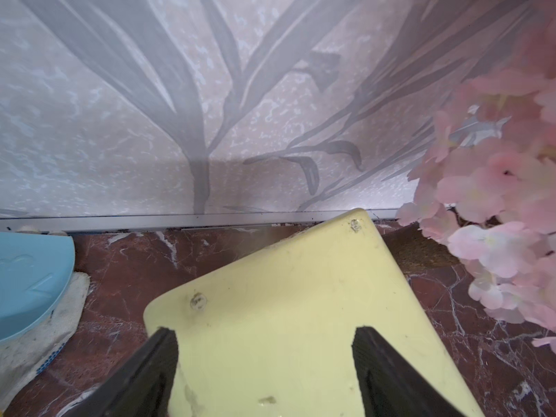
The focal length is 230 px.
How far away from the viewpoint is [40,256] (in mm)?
293

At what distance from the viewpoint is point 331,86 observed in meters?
0.250

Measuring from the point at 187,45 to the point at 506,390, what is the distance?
2.352ft

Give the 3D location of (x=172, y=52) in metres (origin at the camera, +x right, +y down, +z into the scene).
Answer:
(-0.087, -0.120, 0.186)

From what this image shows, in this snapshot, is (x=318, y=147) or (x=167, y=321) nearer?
(x=167, y=321)

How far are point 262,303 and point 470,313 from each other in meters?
0.565

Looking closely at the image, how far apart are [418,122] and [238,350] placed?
0.350m

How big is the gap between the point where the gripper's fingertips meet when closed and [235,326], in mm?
50

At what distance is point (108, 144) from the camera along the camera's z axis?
0.250 meters

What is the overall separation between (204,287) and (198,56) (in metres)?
0.176

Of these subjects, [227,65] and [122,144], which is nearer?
[227,65]

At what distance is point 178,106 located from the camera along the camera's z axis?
0.229 metres

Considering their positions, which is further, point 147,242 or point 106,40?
point 147,242

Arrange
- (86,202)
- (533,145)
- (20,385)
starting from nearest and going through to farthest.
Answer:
(533,145)
(20,385)
(86,202)

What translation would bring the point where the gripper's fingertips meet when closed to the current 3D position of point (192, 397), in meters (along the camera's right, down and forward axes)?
(-0.039, 0.043, 0.025)

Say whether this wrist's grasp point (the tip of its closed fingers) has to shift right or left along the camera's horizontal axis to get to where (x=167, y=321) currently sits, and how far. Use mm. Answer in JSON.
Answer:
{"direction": "left", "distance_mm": 59}

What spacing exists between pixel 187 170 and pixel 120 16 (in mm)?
178

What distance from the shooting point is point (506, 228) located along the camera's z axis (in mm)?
140

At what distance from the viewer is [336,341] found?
155mm

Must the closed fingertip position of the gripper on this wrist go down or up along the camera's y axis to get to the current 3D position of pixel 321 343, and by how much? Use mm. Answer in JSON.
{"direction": "down", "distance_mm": 31}

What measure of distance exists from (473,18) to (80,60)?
1.113 ft

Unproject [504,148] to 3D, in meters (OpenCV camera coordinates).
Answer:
(0.141, -0.035, 0.154)

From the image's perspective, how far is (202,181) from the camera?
34.5 centimetres

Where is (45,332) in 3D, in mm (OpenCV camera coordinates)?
(-283, 141, 267)

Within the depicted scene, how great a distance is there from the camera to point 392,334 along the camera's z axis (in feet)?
0.565

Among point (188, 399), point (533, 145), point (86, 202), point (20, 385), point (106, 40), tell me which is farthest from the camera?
point (86, 202)

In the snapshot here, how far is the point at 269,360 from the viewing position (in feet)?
0.451
